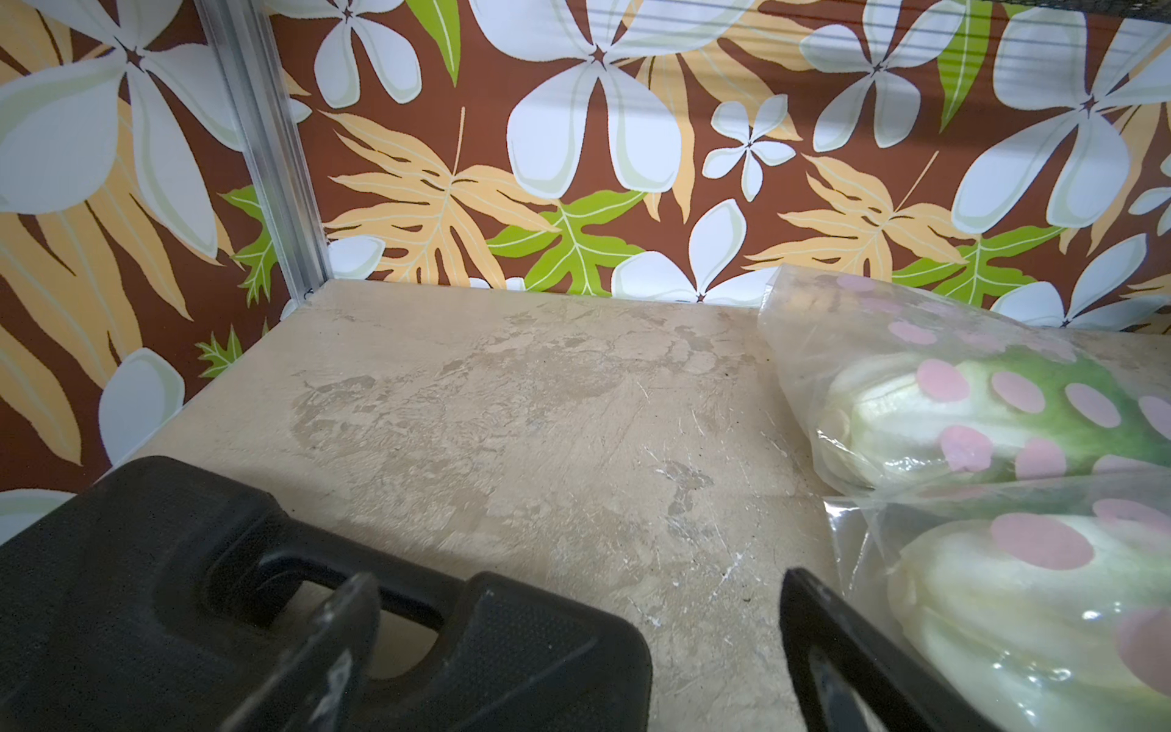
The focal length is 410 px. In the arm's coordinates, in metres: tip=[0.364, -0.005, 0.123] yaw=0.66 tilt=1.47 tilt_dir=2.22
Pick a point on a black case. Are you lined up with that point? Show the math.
Black case: pixel (148, 581)
Going straight down, the gripper lands at: (569, 694)
Error right in the picture ≈ -0.141 m
Error up in the picture ≈ 0.025 m
Picture right, in the arm's axes = (cos(yaw), sin(yaw)) = (cos(0.66), sin(0.66)) = (0.790, 0.613)
Picture up, in the arm's axes = (-sin(yaw), cos(yaw)) = (-0.613, 0.790)
Move = error right × picture right + error up × picture up = -0.141 × (0.790, 0.613) + 0.025 × (-0.613, 0.790) = (-0.127, -0.067) m
Goal = tip + move = (0.364, -0.005) + (-0.127, -0.067) = (0.237, -0.072) m
Distance to move = √((-0.127)² + (-0.067)²) = 0.144 m
Lined up (within 0.02 m)? 0.144 ≥ 0.02, so no
